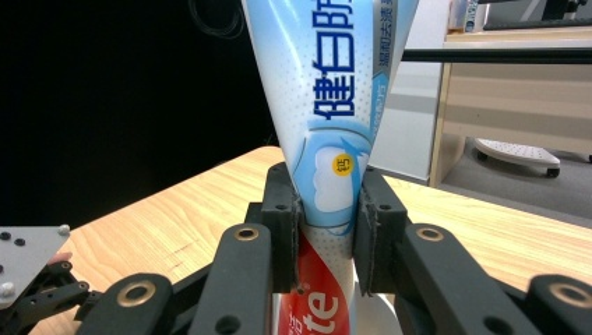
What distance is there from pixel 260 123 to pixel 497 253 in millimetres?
1447

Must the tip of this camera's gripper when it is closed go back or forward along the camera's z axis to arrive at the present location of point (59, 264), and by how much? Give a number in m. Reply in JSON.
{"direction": "forward", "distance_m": 0.118}

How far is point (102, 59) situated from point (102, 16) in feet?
0.447

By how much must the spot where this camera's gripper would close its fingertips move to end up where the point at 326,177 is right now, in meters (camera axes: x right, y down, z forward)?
(-0.001, -0.004, -0.034)

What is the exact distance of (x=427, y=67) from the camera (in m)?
1.277

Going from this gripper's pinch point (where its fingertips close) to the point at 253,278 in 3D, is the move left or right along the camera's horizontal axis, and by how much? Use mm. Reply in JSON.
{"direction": "left", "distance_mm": 17}

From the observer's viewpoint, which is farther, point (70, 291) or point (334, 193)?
point (70, 291)

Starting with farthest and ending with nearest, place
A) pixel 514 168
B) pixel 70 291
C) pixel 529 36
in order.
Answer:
pixel 514 168, pixel 529 36, pixel 70 291

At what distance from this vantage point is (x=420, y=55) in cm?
101.1

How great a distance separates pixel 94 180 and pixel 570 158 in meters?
2.329

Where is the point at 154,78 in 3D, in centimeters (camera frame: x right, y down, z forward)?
(-54.0, -33.8, 115.6)

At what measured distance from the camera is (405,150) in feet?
4.795

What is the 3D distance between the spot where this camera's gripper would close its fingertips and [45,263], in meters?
0.160

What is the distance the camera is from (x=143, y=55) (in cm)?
110.5

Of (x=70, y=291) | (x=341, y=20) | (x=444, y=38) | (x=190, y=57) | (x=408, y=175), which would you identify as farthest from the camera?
(x=408, y=175)

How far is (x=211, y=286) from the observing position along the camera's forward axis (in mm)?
53

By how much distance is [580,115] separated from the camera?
1.049 meters

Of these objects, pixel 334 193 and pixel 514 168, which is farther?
pixel 514 168

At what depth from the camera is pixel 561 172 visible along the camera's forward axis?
154.5 cm

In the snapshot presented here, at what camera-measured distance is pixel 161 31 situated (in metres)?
1.143

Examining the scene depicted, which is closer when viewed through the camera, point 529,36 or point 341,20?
point 341,20

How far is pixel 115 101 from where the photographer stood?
1.065m

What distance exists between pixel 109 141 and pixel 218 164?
522 mm

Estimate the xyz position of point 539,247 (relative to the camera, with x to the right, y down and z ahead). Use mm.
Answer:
(243, 80, 299)

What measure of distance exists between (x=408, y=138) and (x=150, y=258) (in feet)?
4.360

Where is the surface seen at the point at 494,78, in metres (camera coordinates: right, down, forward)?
(0.769, -0.341, 1.161)

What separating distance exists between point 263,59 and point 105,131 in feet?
3.898
